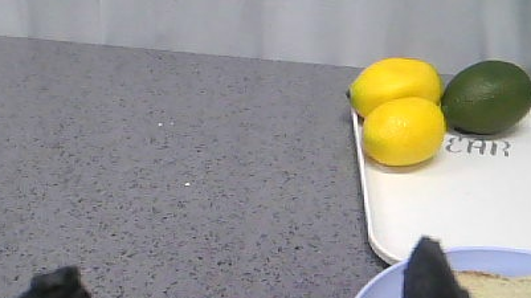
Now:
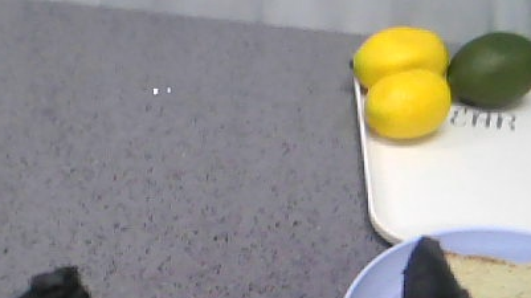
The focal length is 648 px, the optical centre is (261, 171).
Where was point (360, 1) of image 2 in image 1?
[356, 36]
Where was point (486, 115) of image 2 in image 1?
[481, 143]
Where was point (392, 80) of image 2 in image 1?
[388, 107]
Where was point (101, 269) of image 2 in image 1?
[108, 294]
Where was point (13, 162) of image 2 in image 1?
[23, 193]
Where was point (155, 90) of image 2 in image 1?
[159, 124]
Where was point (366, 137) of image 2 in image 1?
[364, 164]
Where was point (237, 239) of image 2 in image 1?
[241, 263]
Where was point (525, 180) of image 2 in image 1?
[520, 203]
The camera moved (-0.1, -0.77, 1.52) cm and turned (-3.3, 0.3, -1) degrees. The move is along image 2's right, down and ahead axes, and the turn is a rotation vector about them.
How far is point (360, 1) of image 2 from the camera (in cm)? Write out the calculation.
Match in image 1: (356, 36)
Lens distortion: small
Corrected for the turn = (356, 36) rotated by (3.3, -0.3, 1) degrees = (357, -2)
Shift in x = 357 - 360 = -3 px, too small to triangulate
Depth by eye: about 71.2 cm
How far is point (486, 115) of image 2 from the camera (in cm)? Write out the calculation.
Match in image 1: (481, 143)
Lens distortion: small
Corrected for the turn = (481, 143) rotated by (3.3, -0.3, 1) degrees = (479, 109)
Shift in x = 479 - 486 = -7 px, too small to triangulate
Depth by eye: about 58.6 cm
